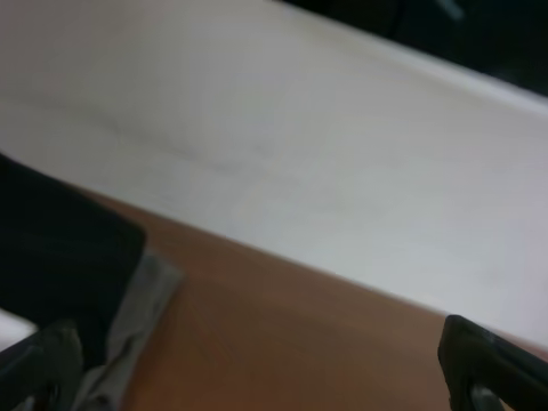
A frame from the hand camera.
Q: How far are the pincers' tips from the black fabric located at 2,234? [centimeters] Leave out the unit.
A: 28.3
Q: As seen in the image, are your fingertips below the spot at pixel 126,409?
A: no
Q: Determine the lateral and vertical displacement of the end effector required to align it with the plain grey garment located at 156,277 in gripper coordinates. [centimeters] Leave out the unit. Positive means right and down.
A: [-11.7, 17.8]
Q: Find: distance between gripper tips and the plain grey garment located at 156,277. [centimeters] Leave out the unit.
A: 33.5
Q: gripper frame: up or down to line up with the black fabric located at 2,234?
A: down
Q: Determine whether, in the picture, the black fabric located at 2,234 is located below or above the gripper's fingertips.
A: above
